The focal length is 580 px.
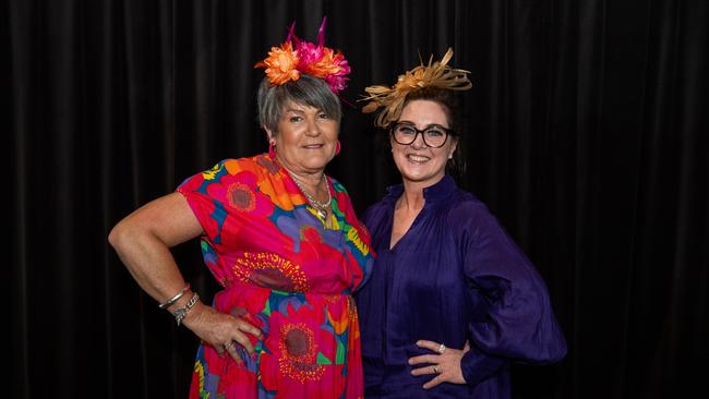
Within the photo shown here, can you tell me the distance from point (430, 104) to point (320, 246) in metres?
0.57

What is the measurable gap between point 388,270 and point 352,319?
0.19 metres

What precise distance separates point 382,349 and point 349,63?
4.36ft

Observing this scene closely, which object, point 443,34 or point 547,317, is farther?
point 443,34

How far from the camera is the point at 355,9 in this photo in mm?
2568

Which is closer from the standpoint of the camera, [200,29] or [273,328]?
[273,328]

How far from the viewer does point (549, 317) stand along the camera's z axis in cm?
156

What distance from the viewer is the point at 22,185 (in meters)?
2.54

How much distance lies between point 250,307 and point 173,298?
215 millimetres

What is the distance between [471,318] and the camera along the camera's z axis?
1.76m

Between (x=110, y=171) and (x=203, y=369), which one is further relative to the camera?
(x=110, y=171)

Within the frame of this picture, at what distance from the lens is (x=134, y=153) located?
2.55 meters

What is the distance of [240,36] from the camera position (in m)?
2.54

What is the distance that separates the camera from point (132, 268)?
1592 mm

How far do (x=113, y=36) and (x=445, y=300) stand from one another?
1834 mm

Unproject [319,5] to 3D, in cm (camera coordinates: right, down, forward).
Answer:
(-15, -84, 255)

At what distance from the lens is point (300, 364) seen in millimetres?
1675

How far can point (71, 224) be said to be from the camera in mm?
2568

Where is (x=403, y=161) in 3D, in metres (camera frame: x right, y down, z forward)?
(0.15, -0.12, 1.85)

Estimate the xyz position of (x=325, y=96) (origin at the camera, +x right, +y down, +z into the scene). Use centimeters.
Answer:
(-9, -31, 179)

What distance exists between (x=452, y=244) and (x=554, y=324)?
350 mm
